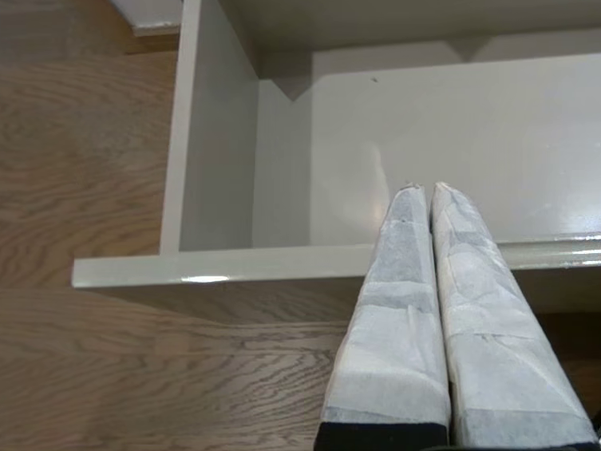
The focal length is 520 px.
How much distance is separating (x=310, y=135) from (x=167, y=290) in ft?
0.892

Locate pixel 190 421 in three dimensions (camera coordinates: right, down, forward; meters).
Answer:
(-0.178, 0.330, 0.921)

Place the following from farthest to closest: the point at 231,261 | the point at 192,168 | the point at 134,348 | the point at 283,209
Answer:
the point at 134,348, the point at 283,209, the point at 192,168, the point at 231,261

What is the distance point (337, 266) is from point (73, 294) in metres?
0.864

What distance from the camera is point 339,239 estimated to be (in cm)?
52.4

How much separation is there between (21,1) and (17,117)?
0.318 m

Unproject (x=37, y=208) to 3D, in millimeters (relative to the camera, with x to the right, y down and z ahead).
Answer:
(-510, -34, 1136)

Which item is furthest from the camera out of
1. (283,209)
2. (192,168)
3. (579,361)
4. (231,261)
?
(579,361)

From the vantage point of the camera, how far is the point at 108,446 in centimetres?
95.5

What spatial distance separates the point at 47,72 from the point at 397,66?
951 mm

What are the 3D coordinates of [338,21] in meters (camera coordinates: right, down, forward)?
(0.042, -0.211, 0.541)

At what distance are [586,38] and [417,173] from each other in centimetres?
23.5

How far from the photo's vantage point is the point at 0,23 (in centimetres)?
133.6

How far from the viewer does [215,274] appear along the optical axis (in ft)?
1.071

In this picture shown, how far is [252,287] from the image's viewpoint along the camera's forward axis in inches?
13.64

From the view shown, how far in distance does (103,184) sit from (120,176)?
3.6 cm

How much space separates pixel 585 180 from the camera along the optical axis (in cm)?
47.8

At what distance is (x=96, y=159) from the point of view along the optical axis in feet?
3.720

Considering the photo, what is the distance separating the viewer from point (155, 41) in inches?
45.84

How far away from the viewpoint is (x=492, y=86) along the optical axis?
0.532 meters

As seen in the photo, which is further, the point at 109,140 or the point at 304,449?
the point at 109,140

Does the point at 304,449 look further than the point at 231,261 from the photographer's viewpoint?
Yes
